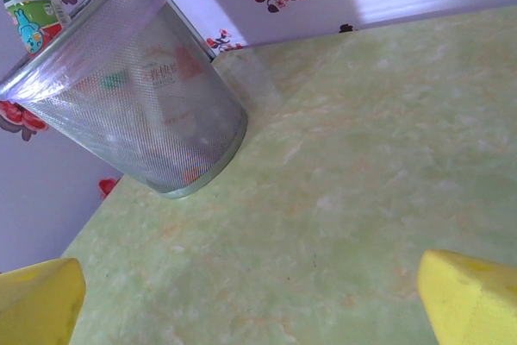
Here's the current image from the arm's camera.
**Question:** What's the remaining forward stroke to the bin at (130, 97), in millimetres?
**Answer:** 321 millimetres

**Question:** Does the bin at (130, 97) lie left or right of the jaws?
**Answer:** left

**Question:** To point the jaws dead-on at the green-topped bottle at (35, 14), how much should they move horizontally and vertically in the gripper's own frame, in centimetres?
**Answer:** left: 25.5 centimetres and up: 4.1 centimetres

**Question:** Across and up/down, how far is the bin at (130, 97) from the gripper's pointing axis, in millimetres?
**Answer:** left: 139 millimetres and down: 51 millimetres

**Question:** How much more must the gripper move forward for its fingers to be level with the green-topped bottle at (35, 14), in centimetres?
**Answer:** 36.2 centimetres

